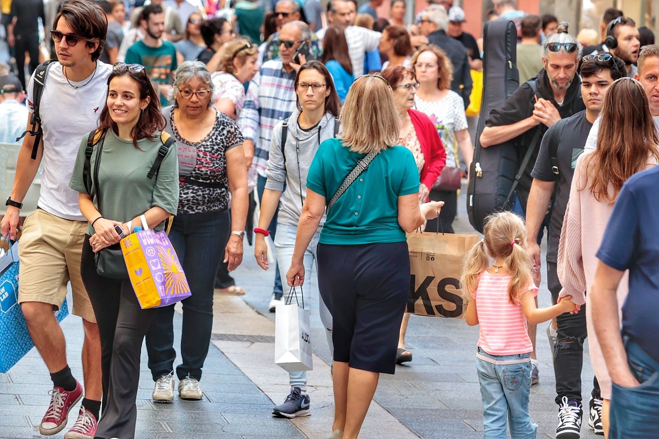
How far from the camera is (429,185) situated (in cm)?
1319

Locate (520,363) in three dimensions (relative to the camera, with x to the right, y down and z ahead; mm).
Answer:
(857, 644, 9117)

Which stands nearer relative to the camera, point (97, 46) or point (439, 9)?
point (97, 46)

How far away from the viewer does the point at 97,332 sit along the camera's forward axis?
34.3 feet

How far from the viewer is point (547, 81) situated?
12.6m

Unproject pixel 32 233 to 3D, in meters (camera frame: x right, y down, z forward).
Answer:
(-1.47, 0.07, 10.05)

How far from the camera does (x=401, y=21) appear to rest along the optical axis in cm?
3162

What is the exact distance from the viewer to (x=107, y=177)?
9.41 metres

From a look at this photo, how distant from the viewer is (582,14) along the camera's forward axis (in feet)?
117

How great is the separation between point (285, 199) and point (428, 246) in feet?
3.50

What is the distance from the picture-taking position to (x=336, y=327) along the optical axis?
9.88 m

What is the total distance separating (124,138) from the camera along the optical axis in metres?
9.63

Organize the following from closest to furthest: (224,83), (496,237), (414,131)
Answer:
(496,237), (414,131), (224,83)

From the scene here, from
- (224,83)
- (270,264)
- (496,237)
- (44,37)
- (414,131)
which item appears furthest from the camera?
(44,37)

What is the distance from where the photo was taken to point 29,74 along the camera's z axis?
3541 cm

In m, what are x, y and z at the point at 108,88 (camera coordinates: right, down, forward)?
(-1.06, -0.63, 9.72)

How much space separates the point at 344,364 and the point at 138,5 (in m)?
27.3

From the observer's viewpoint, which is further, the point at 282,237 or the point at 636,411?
the point at 282,237

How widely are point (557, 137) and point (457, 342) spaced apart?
471cm

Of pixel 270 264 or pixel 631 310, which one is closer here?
pixel 631 310

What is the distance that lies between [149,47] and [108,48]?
6773 mm

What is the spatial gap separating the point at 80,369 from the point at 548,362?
3.40 metres

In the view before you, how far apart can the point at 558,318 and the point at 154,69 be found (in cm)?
1356
